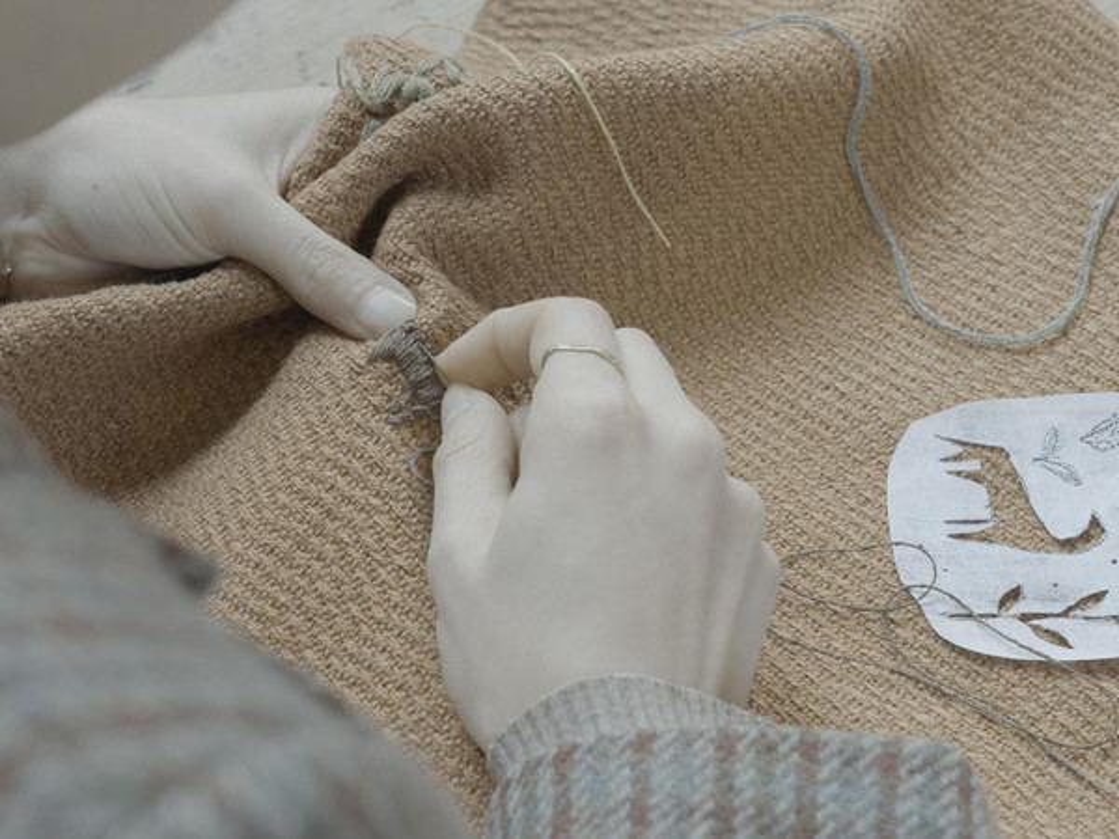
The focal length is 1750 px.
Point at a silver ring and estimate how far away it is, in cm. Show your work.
Location: (582, 349)
Endpoints: (545, 351), (620, 362)
Span in the image = sqrt((620 - 545)^2 + (362 - 351)^2) = 76 px
Real span ≈ 2.0 cm
Distance = focal length * real span / span in the image = 1750 * 2.0 / 76 = 46.1 cm
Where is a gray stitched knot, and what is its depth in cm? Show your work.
Location: (394, 86)
Endpoints: (340, 86), (465, 71)
Span in the image = sqrt((465 - 340)^2 + (86 - 71)^2) = 126 px
Real span ≈ 4.0 cm
Distance = focal length * real span / span in the image = 1750 * 4.0 / 126 = 55.6 cm
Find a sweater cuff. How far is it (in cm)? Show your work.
Location: (610, 718)
Endpoints: (495, 741), (771, 722)
Span in the image = sqrt((771 - 495)^2 + (741 - 722)^2) = 277 px
Real span ≈ 6.5 cm
Distance = focal length * real span / span in the image = 1750 * 6.5 / 277 = 41.1 cm
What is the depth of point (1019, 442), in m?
0.557
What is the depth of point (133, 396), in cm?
53.8
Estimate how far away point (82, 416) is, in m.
0.529
